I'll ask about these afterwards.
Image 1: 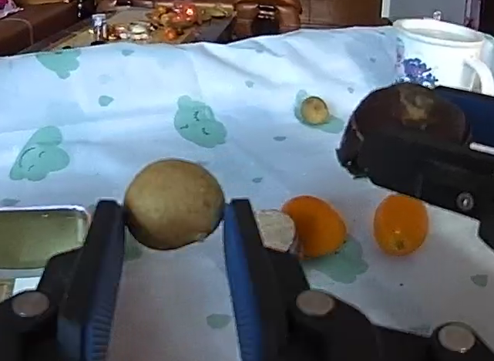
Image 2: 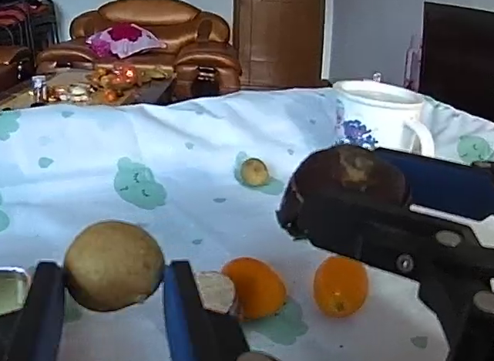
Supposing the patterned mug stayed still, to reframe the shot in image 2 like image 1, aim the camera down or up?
down
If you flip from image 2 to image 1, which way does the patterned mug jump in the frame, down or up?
up
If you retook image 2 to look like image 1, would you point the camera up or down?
down
